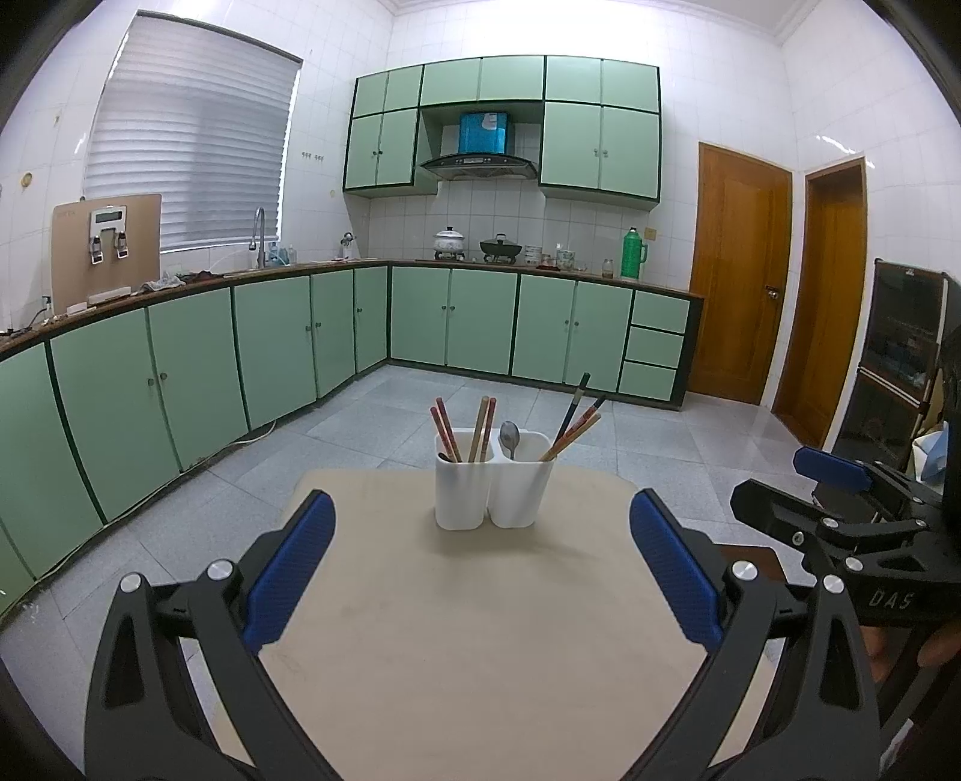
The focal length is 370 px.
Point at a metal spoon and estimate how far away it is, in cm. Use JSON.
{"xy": [509, 437], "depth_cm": 49.0}
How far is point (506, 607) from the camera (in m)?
0.358
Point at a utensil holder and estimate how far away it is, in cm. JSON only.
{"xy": [518, 486], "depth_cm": 45.3}
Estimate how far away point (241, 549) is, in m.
0.921
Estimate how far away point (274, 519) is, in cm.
107.9
